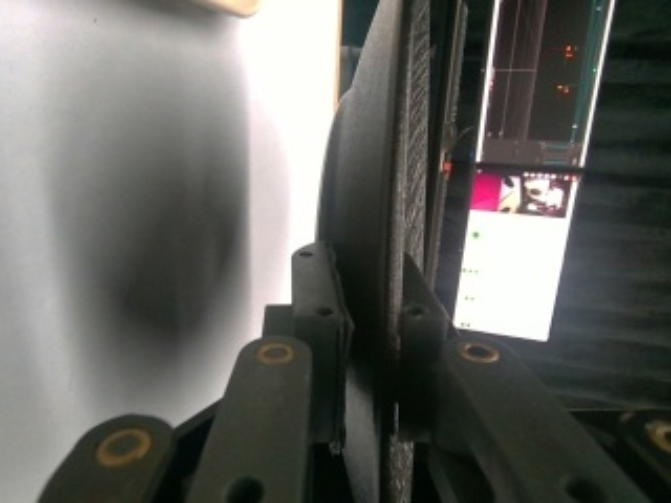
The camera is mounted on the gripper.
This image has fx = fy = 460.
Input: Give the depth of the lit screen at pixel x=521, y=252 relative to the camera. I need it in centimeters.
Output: 165.3 centimeters
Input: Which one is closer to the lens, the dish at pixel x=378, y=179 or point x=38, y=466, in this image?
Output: the dish at pixel x=378, y=179
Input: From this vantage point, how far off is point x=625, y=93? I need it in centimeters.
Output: 177.5 centimeters
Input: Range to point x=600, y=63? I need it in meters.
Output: 1.458 meters
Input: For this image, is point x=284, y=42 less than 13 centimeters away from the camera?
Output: nope
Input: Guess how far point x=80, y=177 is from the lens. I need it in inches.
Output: 5.2 inches
